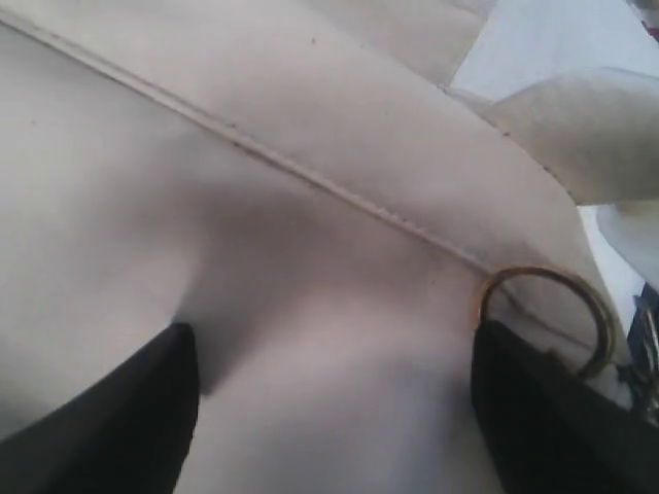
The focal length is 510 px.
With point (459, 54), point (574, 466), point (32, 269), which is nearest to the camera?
point (574, 466)

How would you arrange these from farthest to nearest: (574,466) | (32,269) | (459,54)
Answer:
(459,54) → (32,269) → (574,466)

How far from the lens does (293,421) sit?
0.119 meters

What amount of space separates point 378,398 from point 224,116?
0.075 meters

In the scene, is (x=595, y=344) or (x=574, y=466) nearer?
(x=574, y=466)

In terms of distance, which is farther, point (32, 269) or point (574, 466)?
point (32, 269)

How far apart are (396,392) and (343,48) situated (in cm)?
8.2

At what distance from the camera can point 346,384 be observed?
121 mm

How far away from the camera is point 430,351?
12.3 centimetres

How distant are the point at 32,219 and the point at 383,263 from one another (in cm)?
7.8

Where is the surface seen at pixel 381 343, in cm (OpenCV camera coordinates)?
(1.3, 2.9, 12.1)

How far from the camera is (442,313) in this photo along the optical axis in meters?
0.123

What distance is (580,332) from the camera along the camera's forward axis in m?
0.126

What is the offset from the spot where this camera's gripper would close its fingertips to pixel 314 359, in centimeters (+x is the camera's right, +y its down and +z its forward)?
(-0.5, 0.0, 0.0)

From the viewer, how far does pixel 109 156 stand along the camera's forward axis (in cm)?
11.3

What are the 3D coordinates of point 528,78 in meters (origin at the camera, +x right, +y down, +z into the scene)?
(0.162, -0.118, 0.413)

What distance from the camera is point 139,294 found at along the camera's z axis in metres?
0.114

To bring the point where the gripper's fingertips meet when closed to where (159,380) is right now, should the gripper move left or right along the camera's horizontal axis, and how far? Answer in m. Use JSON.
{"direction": "left", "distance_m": 0.033}

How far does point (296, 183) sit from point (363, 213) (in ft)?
0.057

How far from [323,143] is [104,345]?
0.067 metres

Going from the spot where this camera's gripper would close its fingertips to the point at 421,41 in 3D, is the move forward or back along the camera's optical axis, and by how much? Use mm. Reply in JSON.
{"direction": "forward", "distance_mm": 94}

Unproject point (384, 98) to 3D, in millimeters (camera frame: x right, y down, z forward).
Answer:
(13, -29, 119)

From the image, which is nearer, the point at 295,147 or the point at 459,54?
the point at 295,147

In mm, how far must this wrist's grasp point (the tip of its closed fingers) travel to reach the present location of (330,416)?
14

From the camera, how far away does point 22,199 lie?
0.110 metres

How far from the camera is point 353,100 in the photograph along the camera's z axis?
0.386ft

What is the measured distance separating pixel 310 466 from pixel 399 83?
0.302 ft
